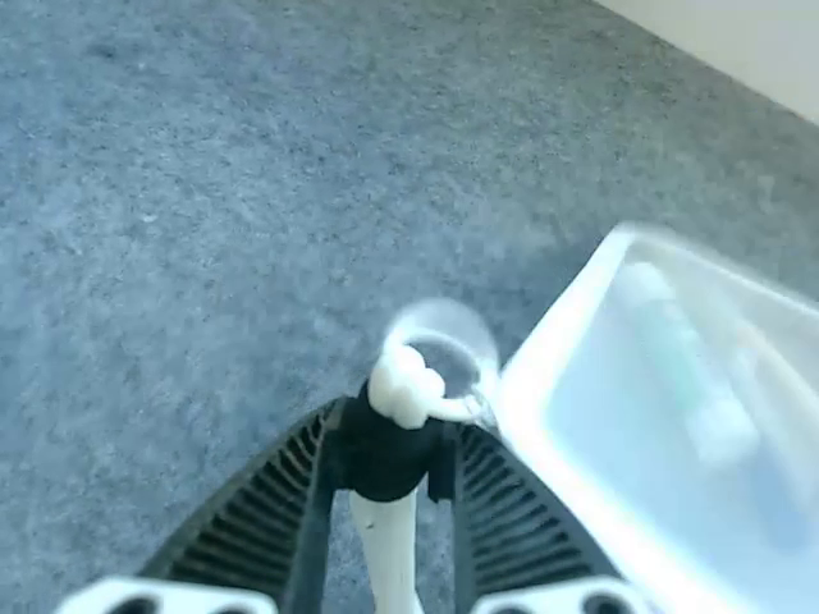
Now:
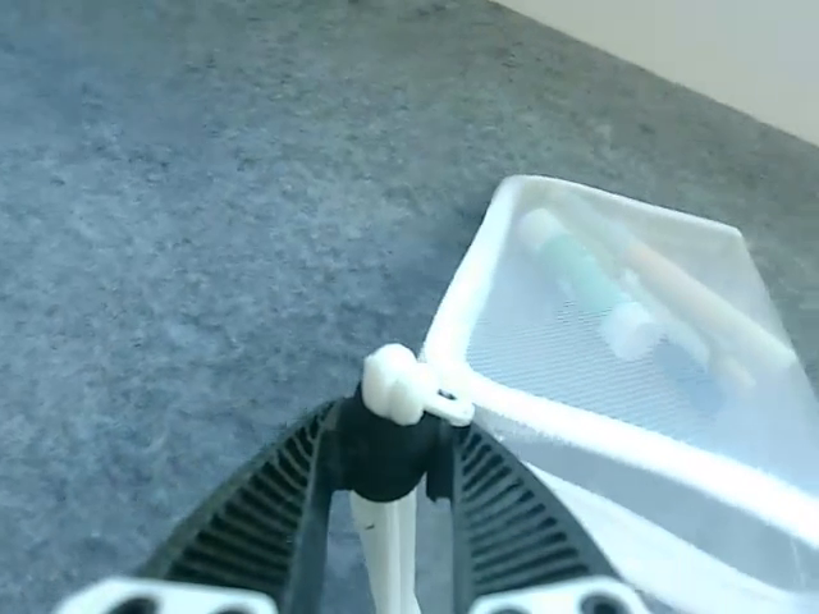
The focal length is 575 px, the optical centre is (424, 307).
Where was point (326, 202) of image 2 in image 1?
[472, 218]
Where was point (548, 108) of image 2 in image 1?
[704, 150]
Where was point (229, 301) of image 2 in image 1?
[371, 301]
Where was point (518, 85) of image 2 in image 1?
[674, 122]
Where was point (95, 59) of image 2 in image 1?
[267, 49]
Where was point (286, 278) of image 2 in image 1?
[426, 287]
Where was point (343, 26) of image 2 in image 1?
[501, 43]
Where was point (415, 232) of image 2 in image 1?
[556, 260]
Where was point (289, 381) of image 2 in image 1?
hidden
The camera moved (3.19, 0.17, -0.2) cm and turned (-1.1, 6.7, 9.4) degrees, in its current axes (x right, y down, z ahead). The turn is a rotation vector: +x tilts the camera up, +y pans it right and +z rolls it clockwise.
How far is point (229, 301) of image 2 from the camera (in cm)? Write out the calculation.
Match in image 1: (371, 301)
Lens distortion: small
With the camera's turn undone = (371, 301) rotated by (1.1, -6.7, -9.4) degrees = (301, 304)
Disparity in x = 301 - 229 = 72 px
Pixels from centre = 301 - 424 = -123 px
Depth = (focal length × move right - pixels from centre × move ahead) / disparity = (575 × 3.19 - (-123) × (-0.2)) / 72 = (1834.25 - 24.6) / 72 = 1809.65 / 72 = 25.1 cm
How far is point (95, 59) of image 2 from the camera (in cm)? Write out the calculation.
Match in image 1: (267, 49)
Lens distortion: small
With the camera's turn undone = (267, 49) rotated by (1.1, -6.7, -9.4) degrees = (147, 60)
Disparity in x = 147 - 95 = 52 px
Pixels from centre = 147 - 424 = -277 px
Depth = (focal length × move right - pixels from centre × move ahead) / disparity = (575 × 3.19 - (-277) × (-0.2)) / 52 = (1834.25 - 55.4) / 52 = 1778.85 / 52 = 34.2 cm
